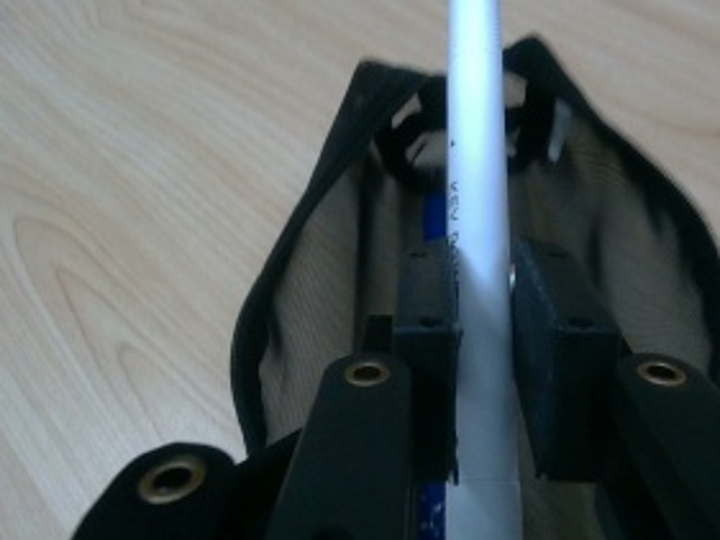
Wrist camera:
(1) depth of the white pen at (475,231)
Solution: 4.0 in
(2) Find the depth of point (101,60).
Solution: 12.0 in
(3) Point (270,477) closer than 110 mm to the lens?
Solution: Yes
